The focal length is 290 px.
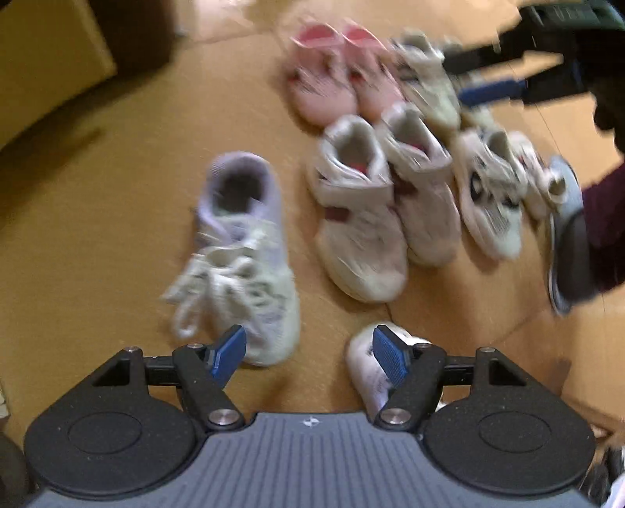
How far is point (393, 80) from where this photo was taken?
290 millimetres

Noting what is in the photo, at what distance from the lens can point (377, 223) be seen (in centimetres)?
24.9

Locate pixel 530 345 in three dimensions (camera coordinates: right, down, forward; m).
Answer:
(0.299, 0.116, 0.301)

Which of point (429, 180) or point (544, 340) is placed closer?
point (429, 180)

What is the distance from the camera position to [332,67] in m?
0.271

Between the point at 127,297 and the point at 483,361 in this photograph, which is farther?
the point at 127,297

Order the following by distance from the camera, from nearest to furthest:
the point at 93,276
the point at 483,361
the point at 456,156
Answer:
the point at 483,361
the point at 93,276
the point at 456,156

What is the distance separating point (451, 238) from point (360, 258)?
0.330 ft

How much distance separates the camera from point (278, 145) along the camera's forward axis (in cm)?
29.2

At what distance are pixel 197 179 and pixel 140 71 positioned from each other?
20.6 cm

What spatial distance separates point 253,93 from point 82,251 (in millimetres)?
264

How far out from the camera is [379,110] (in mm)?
287

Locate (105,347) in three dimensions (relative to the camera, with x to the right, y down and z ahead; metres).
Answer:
(-0.209, 0.089, 0.234)

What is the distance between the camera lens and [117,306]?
243mm

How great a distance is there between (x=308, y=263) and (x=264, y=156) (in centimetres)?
12.0

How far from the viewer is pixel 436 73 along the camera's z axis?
11.12 inches

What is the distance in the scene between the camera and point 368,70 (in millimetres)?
277

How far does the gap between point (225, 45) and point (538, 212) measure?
1.618 feet

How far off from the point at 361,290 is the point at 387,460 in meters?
0.212

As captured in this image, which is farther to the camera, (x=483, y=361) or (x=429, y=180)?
(x=429, y=180)

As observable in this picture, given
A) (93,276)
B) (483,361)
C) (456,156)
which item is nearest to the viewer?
(483,361)

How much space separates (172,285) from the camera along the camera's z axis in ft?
0.839

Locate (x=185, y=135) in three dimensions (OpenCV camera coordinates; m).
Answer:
(-0.137, -0.137, 0.279)
